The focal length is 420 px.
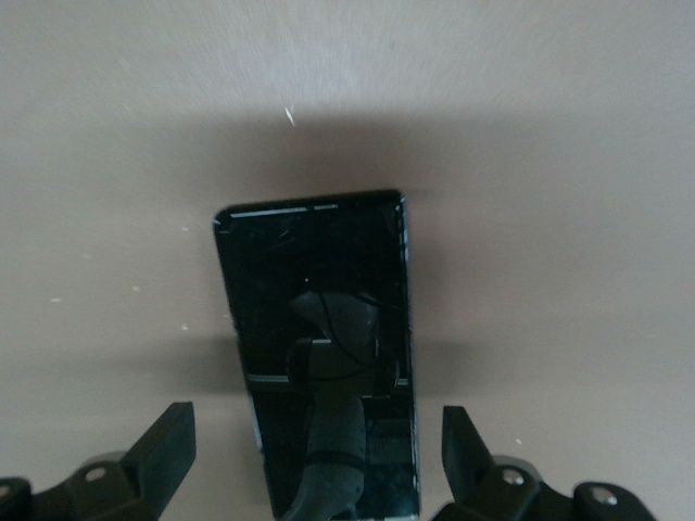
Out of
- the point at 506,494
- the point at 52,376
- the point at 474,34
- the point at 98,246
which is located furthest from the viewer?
the point at 52,376

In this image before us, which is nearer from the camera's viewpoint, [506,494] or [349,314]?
[506,494]

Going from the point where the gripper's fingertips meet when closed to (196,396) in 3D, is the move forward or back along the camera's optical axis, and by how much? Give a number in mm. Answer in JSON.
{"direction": "forward", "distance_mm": 27}

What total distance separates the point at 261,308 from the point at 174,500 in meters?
0.130

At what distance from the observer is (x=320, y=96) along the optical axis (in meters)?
0.147

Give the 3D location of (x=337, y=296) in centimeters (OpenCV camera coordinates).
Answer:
(-0.5, 1.3, 15.7)

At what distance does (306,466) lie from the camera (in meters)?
0.181

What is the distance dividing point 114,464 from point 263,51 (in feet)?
0.440

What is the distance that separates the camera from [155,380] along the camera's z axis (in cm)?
18.7

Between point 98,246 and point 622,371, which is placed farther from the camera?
point 622,371

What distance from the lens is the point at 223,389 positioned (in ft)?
0.621

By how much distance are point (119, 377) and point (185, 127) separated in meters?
0.115

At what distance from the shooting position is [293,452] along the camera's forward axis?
18.1 centimetres

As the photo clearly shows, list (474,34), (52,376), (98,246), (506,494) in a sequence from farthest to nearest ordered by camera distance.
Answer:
(52,376) > (98,246) > (474,34) > (506,494)

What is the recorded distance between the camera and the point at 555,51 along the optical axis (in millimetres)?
143

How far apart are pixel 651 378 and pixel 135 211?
0.766 feet

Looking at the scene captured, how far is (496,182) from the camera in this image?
6.23 inches

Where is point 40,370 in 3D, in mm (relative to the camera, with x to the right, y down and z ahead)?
(-138, 48, 185)

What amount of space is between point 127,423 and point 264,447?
0.069 meters

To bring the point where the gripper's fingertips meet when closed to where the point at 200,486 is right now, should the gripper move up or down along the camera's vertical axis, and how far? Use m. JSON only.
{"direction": "down", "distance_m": 0.053}

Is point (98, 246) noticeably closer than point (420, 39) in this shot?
No

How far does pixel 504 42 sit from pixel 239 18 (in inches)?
3.53

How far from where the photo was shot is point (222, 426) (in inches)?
7.73

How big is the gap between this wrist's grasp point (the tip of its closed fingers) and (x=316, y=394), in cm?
1.0

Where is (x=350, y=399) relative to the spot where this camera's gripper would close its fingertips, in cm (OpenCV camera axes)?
(1.1, -0.4, 0.7)

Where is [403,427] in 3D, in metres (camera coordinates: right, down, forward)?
(0.022, 0.070, 0.177)

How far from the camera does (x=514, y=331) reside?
181 mm
